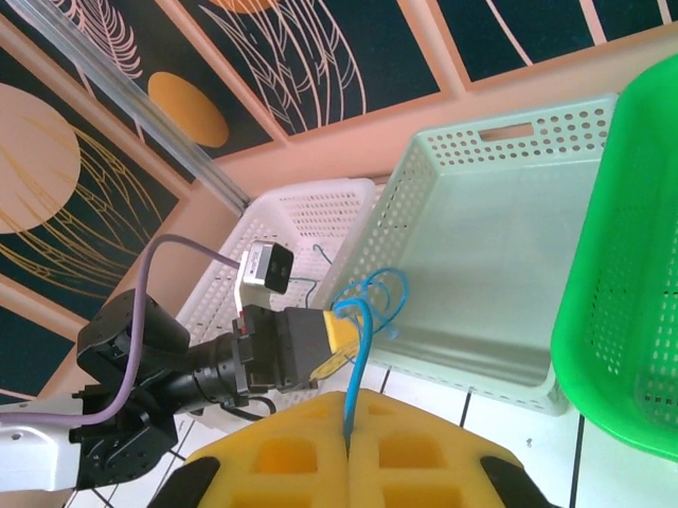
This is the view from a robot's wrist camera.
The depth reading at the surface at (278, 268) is 37.3 centimetres.
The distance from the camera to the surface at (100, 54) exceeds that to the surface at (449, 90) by 21.4 centimetres.
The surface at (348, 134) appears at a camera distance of 70.2 centimetres.
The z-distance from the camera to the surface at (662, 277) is 37.4 centimetres.
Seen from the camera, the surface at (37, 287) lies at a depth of 72.3 centimetres.
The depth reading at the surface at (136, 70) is 77.9 centimetres.
